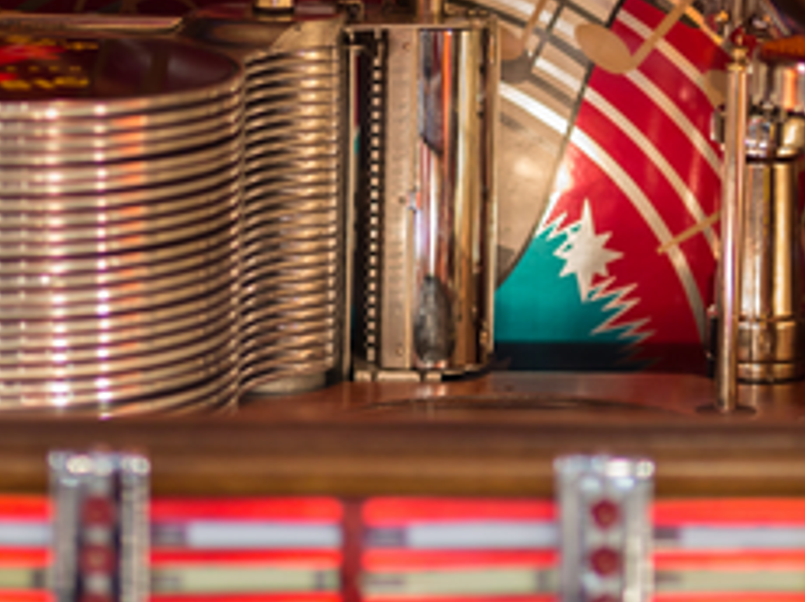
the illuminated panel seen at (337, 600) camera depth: 1.2 m.
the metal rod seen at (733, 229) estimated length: 0.2 m.
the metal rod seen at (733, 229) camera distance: 1.4 m.
